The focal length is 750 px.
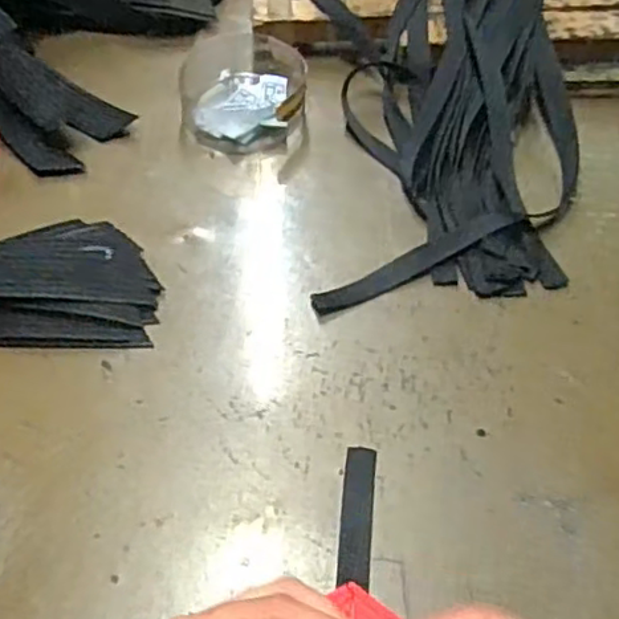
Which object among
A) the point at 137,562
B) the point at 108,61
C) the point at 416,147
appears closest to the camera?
the point at 137,562

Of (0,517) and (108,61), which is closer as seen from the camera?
(0,517)

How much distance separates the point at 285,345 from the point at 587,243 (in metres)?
0.23

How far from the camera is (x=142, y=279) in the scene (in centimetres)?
49.7

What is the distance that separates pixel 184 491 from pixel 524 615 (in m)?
0.19

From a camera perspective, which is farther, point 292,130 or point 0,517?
point 292,130

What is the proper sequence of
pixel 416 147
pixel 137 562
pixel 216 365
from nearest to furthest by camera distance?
pixel 137 562 → pixel 216 365 → pixel 416 147

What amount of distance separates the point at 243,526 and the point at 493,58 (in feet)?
1.28

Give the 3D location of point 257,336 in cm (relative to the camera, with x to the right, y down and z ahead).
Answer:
(-3.4, 1.7, 48.0)

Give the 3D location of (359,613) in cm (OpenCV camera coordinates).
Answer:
(2.5, 15.2, 38.3)

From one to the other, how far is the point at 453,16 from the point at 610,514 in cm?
39.1

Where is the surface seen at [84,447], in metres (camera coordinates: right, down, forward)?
(-0.132, 0.080, 0.436)

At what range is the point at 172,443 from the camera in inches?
17.23

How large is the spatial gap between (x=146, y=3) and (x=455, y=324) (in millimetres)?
393

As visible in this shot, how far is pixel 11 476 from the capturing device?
1.386 feet

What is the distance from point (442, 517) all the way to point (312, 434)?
8.5 cm

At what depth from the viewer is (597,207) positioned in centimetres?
55.1

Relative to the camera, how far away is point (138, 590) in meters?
0.39

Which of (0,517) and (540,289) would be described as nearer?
(0,517)

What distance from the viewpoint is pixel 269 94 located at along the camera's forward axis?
602mm

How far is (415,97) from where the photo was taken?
598mm

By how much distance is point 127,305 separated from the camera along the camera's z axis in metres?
0.49

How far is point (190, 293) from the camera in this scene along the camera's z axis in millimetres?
495
